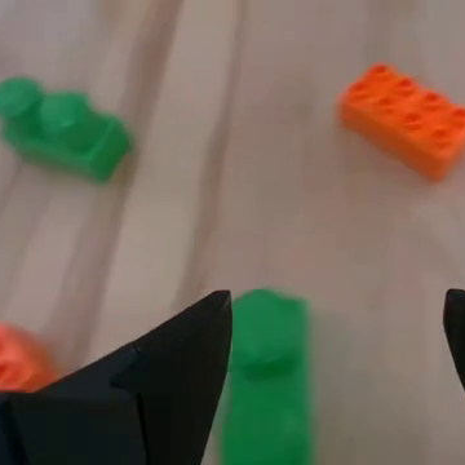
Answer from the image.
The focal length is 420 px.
Input: How wide is the small orange block @ (399,114) where the fingers would close on it, in mm? Answer in a sentence.
Output: Side to side, the width of the small orange block @ (399,114) is about 35 mm.
Input: how far is it the green block @ (63,136) to the small orange block @ (399,114)
Give it in mm. Answer in a sentence.
Output: A straight line from the green block @ (63,136) to the small orange block @ (399,114) would be 161 mm long.
Input: Sanity check: how long is the small orange block @ (399,114) really, in mm? Answer in a sentence.
Output: The longest visible dimension of the small orange block @ (399,114) is 63 mm.
Input: Please report the distance between the lens and the small orange block @ (399,114). Give it in mm. Answer in a sentence.
Output: Looking through the camera, the small orange block @ (399,114) is about 198 mm away.
